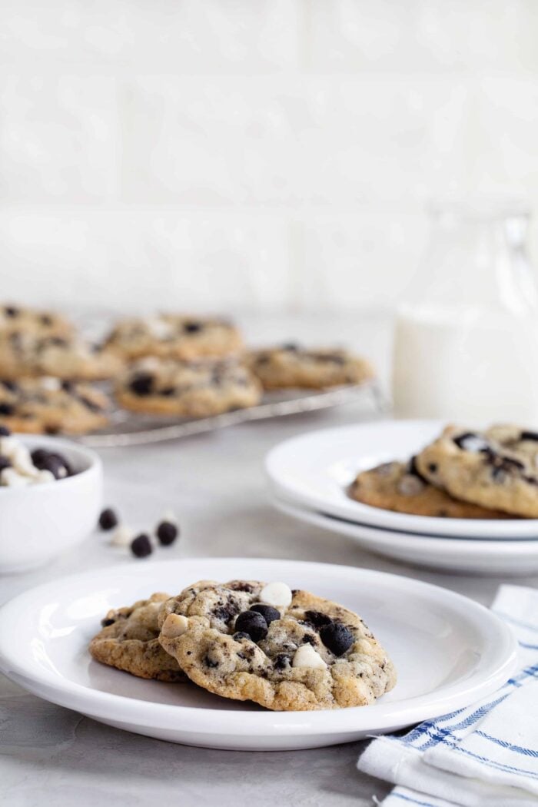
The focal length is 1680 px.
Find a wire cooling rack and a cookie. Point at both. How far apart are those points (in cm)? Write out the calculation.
Wire cooling rack: at (265, 410), depth ≈ 89.0 cm
Cookie: at (273, 646), depth ≈ 57.1 cm
Gap across the image ≈ 7.9 cm
Depth gap = 89.0 - 57.1 = 31.9 cm
Total distance = √(gap across the image² + depth gap²) = √(7.9² + 31.9²) = 32.9 cm
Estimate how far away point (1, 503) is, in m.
0.667
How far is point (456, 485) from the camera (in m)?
0.694
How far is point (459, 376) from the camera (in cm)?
88.1
